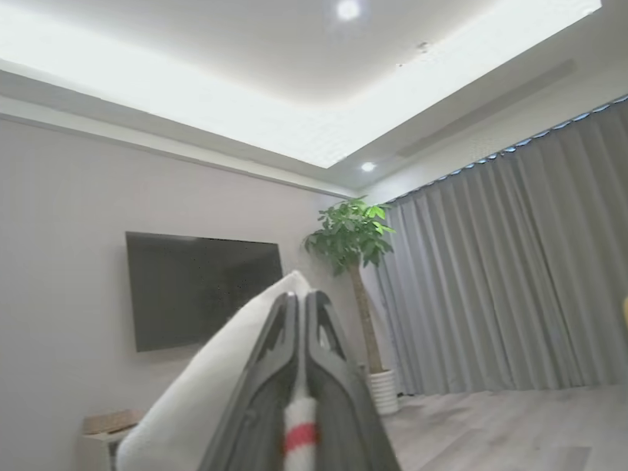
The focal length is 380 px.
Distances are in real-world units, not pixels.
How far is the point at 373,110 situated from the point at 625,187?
6.419 ft

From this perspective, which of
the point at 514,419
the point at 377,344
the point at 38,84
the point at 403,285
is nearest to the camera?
the point at 38,84

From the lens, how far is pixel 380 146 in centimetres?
358.4

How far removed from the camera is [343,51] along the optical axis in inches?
101.97

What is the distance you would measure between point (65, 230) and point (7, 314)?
0.541 m

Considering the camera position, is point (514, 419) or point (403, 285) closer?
point (514, 419)

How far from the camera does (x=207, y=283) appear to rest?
2.500 meters

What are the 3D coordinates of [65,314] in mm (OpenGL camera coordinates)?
(-1315, -416, -1913)

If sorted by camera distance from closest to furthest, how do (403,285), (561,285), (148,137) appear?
1. (148,137)
2. (561,285)
3. (403,285)

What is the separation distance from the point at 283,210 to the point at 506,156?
6.585 ft

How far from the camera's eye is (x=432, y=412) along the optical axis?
115.86 inches

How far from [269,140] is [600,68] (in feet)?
8.495

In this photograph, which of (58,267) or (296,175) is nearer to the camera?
(58,267)

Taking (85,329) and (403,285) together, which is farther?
(403,285)

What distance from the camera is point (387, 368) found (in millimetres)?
3495

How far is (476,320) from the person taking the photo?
11.367ft

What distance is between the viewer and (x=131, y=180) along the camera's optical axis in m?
2.459

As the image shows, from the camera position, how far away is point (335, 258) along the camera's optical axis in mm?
3527

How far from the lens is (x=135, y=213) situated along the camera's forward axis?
2399mm

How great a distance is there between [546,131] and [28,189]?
3.696m

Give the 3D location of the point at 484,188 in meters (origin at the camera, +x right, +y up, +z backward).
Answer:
(1.537, 0.416, -3.540)

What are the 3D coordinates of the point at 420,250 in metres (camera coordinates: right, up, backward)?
(1.071, -0.163, -3.896)

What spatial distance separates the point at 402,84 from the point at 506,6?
0.801 meters
